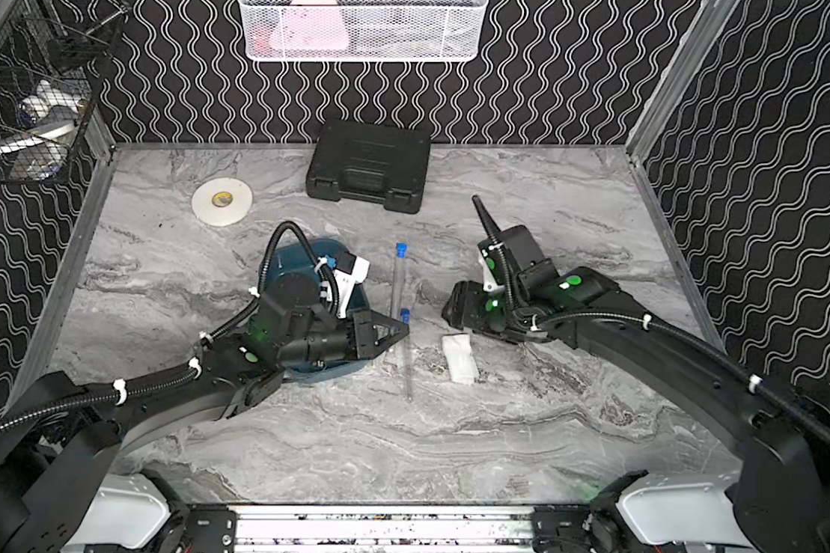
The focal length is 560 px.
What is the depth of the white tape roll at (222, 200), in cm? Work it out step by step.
Edge pixels: (197, 188), (247, 213)
Actual size ~ 11.8 cm
Size in the image = sqrt((247 - 197)**2 + (213 - 188)**2) = 56 px
Distance = focal length * actual size / size in the image = 560 * 11.8 / 56 = 118.0 cm
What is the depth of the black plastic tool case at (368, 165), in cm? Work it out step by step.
Edge pixels: (311, 156), (426, 174)
Actual size ~ 23.7 cm
Size in the image = sqrt((426 - 311)**2 + (174 - 156)**2) = 116 px
Distance = focal length * actual size / size in the image = 560 * 23.7 / 116 = 114.4 cm
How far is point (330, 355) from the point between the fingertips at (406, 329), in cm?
12.8
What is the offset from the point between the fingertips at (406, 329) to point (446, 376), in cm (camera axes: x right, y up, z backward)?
7.8, -10.1, -11.9
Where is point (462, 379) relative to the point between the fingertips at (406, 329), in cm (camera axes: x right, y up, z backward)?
10.4, -10.7, -11.8
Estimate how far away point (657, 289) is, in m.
1.01
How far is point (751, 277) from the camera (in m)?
0.91
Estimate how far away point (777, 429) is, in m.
0.43
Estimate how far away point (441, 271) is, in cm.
103.3
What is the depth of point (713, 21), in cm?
99.1
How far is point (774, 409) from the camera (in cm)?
44.4
